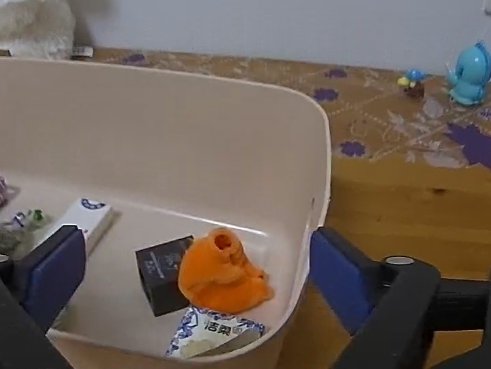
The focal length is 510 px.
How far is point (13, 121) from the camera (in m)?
0.375
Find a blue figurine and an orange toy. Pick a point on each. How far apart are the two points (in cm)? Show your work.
Blue figurine: pixel (474, 65), depth ≈ 48.6 cm
Orange toy: pixel (217, 278), depth ≈ 28.0 cm
Offset in the image plane ≈ 31.4 cm
Depth offset = 48.6 - 28.0 = 20.6 cm
Straight-line distance = sqrt(offset in the image plane^2 + depth offset^2) = sqrt(31.4^2 + 20.6^2) = 37.6 cm
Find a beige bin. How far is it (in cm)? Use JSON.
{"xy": [187, 152], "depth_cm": 34.6}
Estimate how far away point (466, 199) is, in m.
0.381
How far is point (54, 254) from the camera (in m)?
0.115
